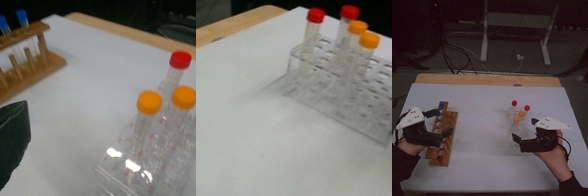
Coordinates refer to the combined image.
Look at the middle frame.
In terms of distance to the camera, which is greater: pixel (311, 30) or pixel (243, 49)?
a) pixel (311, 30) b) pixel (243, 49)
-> b
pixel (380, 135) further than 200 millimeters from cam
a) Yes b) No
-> a
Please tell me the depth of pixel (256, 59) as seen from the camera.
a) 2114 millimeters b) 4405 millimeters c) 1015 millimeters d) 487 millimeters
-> d
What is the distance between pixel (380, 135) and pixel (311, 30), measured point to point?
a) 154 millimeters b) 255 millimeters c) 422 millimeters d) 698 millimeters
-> a
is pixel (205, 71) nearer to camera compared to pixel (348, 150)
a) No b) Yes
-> a
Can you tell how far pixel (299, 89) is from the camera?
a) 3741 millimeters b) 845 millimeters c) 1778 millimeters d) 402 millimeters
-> d
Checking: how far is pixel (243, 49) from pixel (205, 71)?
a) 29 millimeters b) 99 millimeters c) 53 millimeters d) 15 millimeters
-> b
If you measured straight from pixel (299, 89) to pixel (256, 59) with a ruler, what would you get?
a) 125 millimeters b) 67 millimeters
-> a
